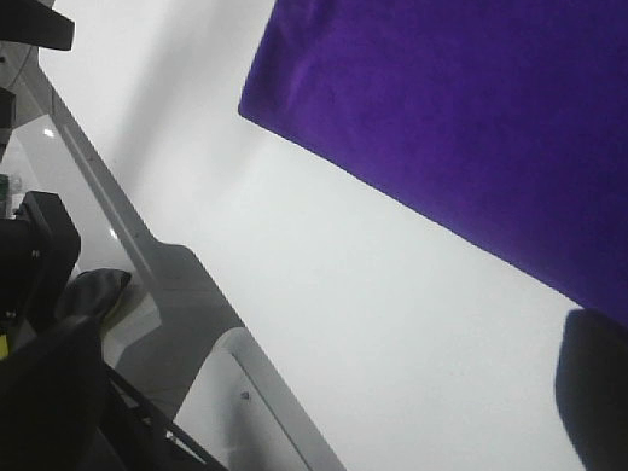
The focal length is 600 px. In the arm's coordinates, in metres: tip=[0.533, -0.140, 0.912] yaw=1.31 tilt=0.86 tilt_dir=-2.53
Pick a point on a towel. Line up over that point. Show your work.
Towel: at (521, 88)
Going straight down, the gripper lands at: (585, 325)
Error right in the image: about -0.021 m
Error up in the image: about 0.100 m
Image right, in the arm's axes = (cos(yaw), sin(yaw)) = (cos(1.31), sin(1.31)) = (0.258, 0.966)
Image up, in the arm's axes = (-sin(yaw), cos(yaw)) = (-0.966, 0.258)
Move = error right * image right + error up * image up = -0.021 * (0.258, 0.966) + 0.100 * (-0.966, 0.258) = (-0.102, 0.006) m
New position = tip + move = (0.533, -0.140) + (-0.102, 0.006) = (0.431, -0.134) m
Length of the move = sqrt((-0.102)^2 + 0.006^2) = 0.102 m
Lined up before moving (within 0.02 m)? 0.102 >= 0.02, so no
